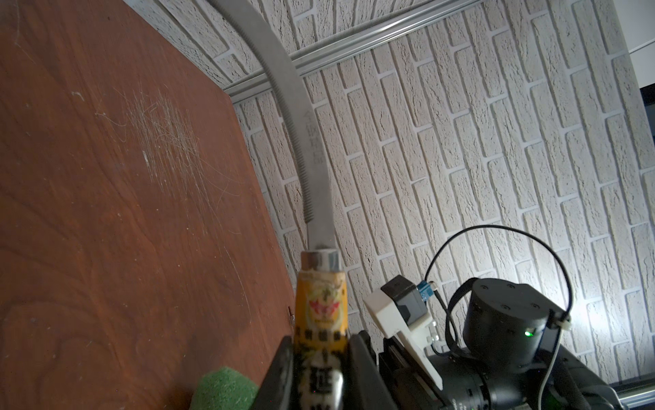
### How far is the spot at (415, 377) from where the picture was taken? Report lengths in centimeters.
About 21.4 centimeters.

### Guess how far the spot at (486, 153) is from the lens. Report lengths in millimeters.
Depth: 572 millimeters.

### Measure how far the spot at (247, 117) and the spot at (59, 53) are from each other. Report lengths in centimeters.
~43.5 centimeters

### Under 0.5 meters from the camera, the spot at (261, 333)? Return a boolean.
true

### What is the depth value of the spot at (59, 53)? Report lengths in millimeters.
Its depth is about 188 millimeters.

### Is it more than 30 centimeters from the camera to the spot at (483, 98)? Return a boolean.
true

